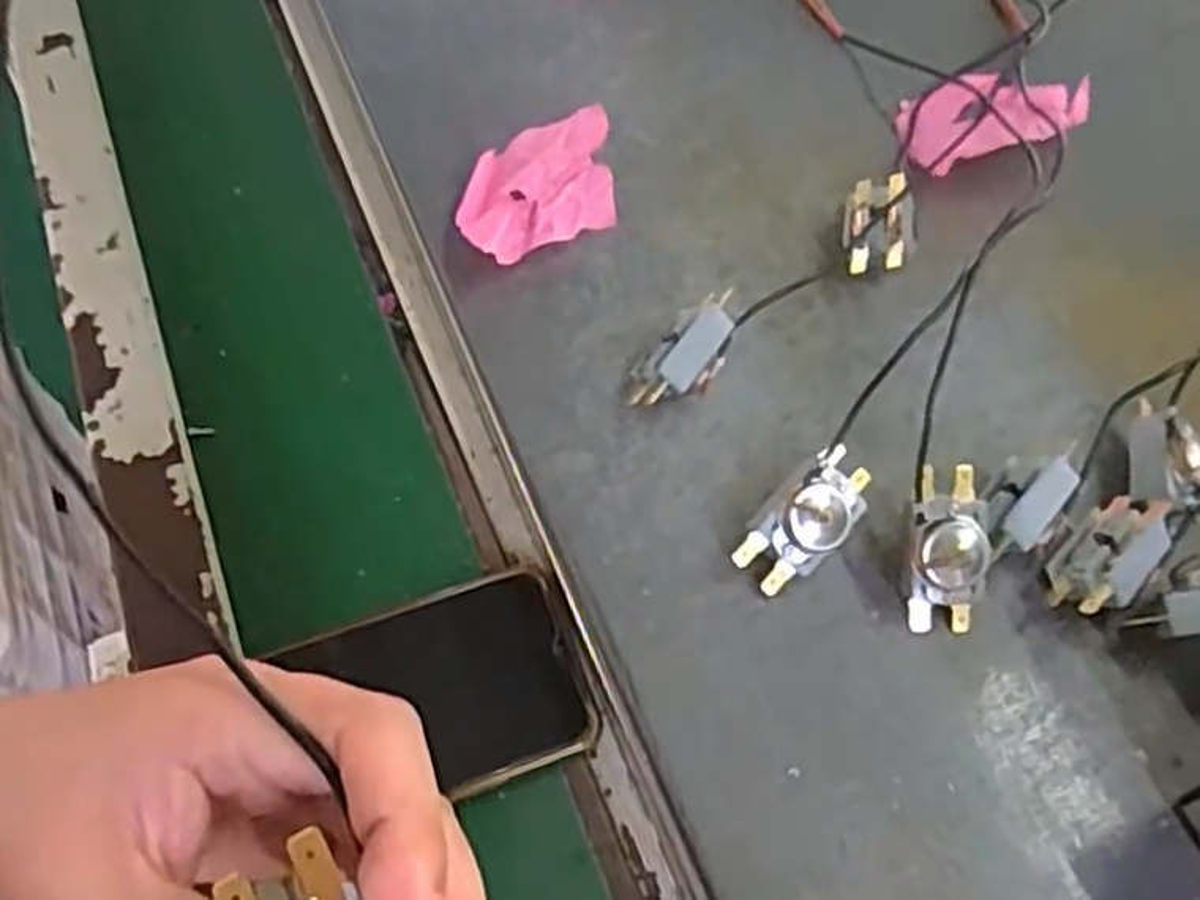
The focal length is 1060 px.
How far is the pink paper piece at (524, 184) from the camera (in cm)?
47.9
